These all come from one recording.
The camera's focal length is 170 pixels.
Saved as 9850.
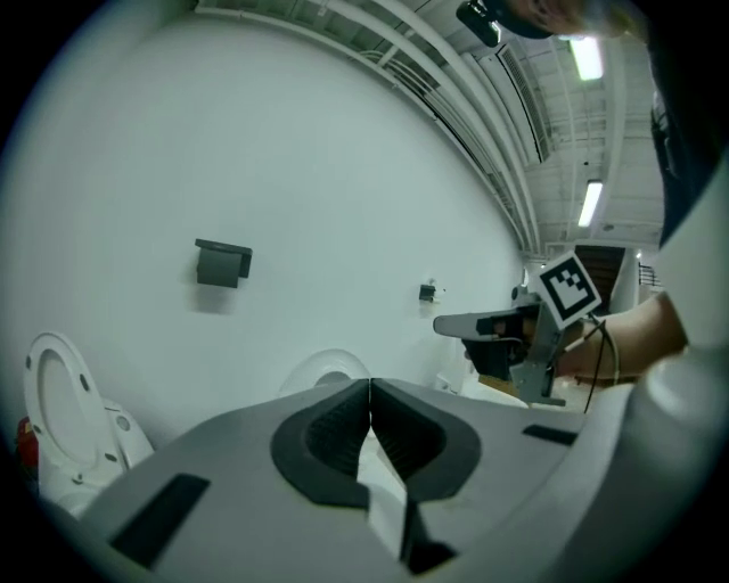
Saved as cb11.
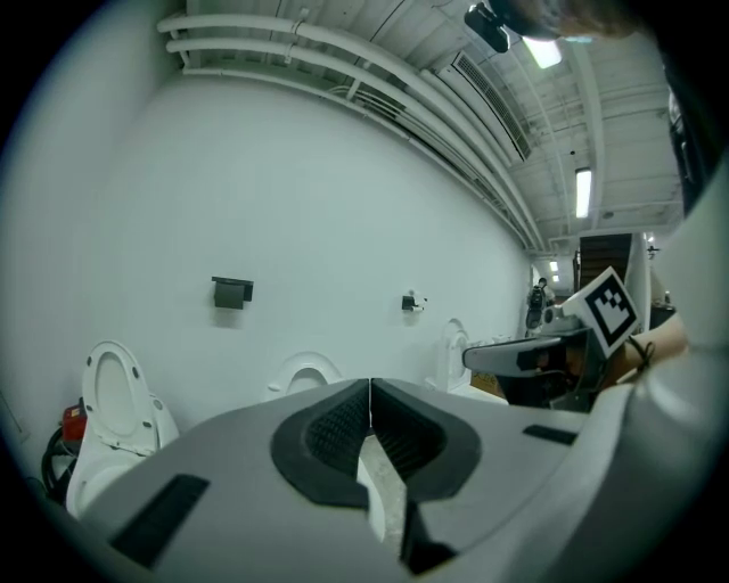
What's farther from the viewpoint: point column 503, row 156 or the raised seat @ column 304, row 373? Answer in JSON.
{"value": "point column 503, row 156"}
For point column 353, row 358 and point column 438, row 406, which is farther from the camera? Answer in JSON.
{"value": "point column 353, row 358"}
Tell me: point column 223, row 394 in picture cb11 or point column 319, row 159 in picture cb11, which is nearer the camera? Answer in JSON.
{"value": "point column 223, row 394 in picture cb11"}
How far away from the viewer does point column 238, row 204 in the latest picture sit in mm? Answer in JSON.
{"value_mm": 722}
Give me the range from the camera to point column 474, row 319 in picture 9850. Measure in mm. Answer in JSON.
{"value_mm": 178}
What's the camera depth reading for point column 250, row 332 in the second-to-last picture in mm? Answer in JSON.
{"value_mm": 571}
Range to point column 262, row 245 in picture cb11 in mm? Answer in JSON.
{"value_mm": 794}
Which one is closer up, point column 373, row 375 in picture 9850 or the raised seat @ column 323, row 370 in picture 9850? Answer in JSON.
{"value": "raised seat @ column 323, row 370 in picture 9850"}
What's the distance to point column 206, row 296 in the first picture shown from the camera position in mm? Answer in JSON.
{"value_mm": 476}
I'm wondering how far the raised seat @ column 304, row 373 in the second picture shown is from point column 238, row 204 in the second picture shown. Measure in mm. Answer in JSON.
{"value_mm": 897}
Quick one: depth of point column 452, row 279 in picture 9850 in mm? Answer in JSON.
{"value_mm": 1330}
